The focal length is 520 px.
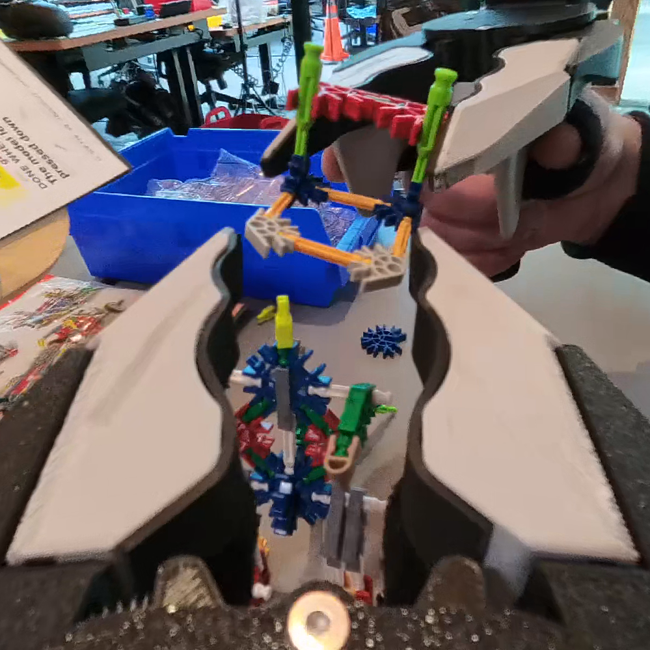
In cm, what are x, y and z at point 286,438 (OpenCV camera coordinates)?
(-1.6, 4.7, 22.5)

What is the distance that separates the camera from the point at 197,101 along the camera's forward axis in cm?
315.8

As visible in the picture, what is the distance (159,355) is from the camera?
0.299 feet

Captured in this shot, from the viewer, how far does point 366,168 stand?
0.677 feet

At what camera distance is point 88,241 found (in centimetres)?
51.7

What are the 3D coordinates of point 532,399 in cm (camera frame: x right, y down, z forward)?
(3.2, 1.1, 8.2)

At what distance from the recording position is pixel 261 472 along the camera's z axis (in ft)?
0.77

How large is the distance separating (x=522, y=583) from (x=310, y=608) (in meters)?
0.03

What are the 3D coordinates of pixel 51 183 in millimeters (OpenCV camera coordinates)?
(-138, -73, 262)

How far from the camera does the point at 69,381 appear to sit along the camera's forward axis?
0.283ft

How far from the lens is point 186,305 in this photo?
103 mm

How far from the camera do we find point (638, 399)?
14.21 inches

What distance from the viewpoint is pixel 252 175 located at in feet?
1.86
